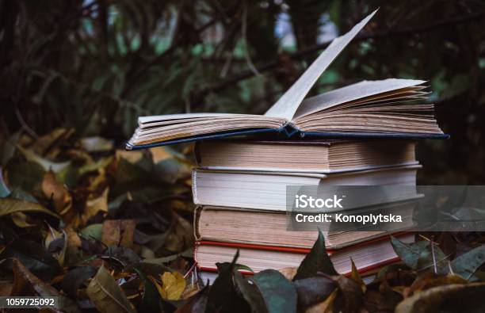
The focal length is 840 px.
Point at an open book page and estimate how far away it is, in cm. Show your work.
Position in the image: (352, 94)
Opposite edges: (296, 110), (425, 82)
Apparent span = √((425 − 296)² + (110 − 82)²) = 132 px
Real span ≈ 12.2 cm
Distance from the camera = focal length × real span ÷ apparent span = 840 × 12.2 ÷ 132 = 77.6 cm
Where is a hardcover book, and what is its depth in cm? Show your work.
Position in the image: (311, 113)
Opposite edges: (135, 130), (430, 104)
Apparent span = √((430 − 135)² + (130 − 104)²) = 296 px
Real span ≈ 25.8 cm
Distance from the camera = focal length × real span ÷ apparent span = 840 × 25.8 ÷ 296 = 73.2 cm
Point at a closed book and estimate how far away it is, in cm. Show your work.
Position in the image: (277, 185)
Opposite edges: (192, 190), (415, 182)
Apparent span = √((415 − 192)² + (190 − 182)²) = 223 px
Real span ≈ 19.4 cm
Distance from the camera = focal length × real span ÷ apparent span = 840 × 19.4 ÷ 223 = 73.1 cm
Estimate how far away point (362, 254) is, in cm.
72.9
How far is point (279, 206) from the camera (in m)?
0.704
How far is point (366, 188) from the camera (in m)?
0.731
